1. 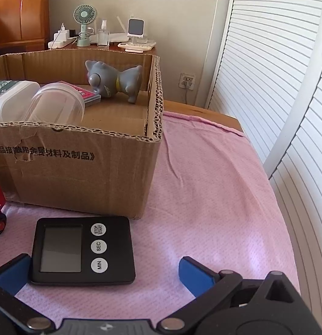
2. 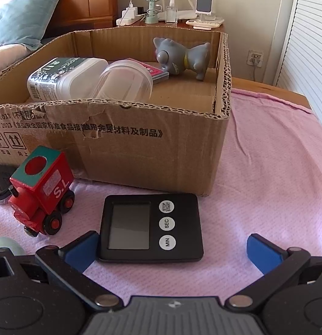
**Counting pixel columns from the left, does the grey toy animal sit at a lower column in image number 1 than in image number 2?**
yes

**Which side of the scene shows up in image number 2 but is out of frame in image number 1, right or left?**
left

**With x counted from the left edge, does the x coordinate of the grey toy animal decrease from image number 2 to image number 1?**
yes

